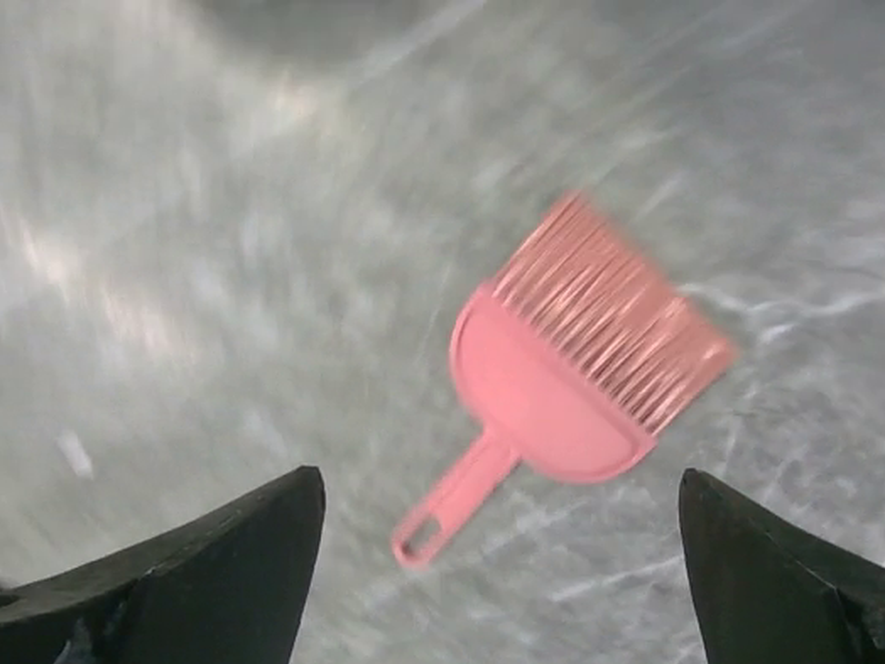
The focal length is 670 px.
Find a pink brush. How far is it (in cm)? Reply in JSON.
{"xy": [586, 365], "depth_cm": 34.1}
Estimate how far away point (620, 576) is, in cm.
36.2
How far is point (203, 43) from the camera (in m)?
0.291
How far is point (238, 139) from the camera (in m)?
0.300
